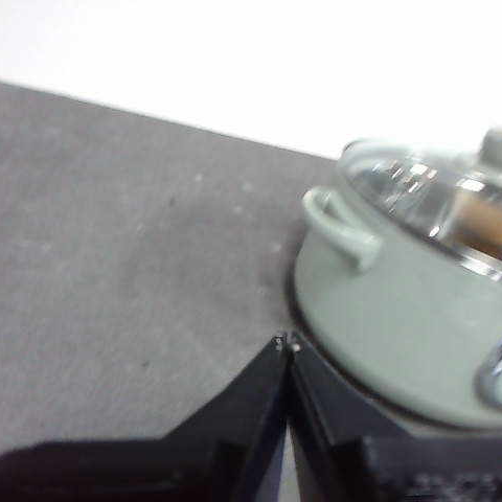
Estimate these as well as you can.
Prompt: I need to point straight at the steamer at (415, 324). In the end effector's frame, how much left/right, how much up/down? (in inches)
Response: It's 3.3 in right and 3.2 in down.

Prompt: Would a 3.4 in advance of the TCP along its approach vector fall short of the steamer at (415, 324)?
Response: Yes

